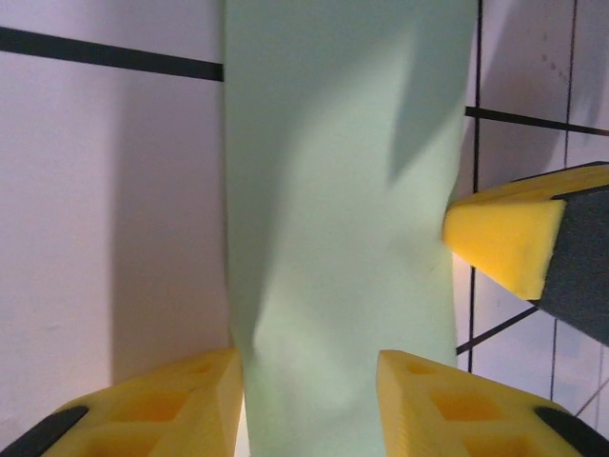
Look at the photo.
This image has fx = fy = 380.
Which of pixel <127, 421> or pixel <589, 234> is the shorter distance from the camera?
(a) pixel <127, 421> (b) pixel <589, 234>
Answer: (a)
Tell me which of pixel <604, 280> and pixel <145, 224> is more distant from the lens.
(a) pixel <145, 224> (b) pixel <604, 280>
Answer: (b)
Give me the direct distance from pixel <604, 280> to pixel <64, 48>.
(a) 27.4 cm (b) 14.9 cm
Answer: (b)
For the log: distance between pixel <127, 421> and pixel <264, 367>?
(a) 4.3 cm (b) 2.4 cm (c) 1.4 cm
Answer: (a)
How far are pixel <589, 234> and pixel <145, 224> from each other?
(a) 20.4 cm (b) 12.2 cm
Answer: (b)
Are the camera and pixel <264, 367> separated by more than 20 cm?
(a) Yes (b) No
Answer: (b)
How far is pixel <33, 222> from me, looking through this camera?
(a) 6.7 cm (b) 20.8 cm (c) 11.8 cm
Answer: (a)
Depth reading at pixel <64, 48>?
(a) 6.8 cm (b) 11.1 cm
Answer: (a)
